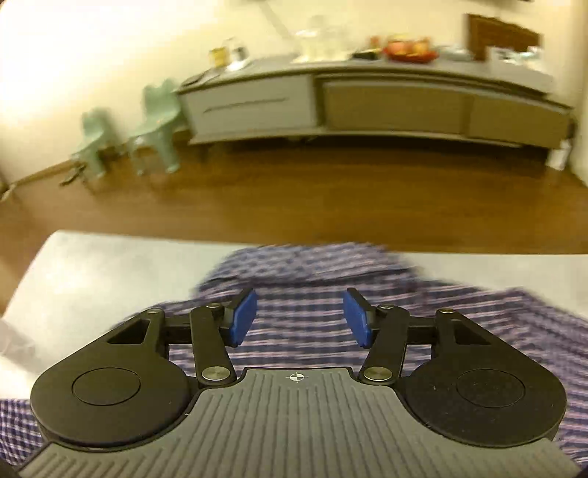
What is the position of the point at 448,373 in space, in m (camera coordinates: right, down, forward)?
(0.037, 0.031, 0.056)

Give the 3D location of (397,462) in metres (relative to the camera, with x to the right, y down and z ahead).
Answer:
(0.018, 0.040, 0.038)

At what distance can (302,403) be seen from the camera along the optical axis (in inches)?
2.09

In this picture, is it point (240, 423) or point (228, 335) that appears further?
point (228, 335)

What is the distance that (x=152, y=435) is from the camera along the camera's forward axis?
3.9 cm

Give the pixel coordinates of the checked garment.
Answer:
[312, 279]

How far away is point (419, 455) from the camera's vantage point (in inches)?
1.50

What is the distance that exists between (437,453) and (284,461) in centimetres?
3.0

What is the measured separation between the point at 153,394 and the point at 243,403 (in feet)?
0.07

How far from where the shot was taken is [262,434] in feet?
0.15

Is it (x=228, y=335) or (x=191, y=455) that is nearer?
(x=191, y=455)

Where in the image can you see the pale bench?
(92,265)

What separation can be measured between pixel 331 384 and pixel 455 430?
0.03m

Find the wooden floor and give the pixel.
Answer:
(294, 199)

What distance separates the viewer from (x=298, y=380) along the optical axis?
0.06 m

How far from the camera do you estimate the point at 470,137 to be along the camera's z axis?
857 mm

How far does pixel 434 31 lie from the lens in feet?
2.65

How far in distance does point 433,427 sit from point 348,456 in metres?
0.02

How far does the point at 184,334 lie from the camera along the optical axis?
0.282ft

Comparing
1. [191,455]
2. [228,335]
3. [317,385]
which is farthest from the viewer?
[228,335]
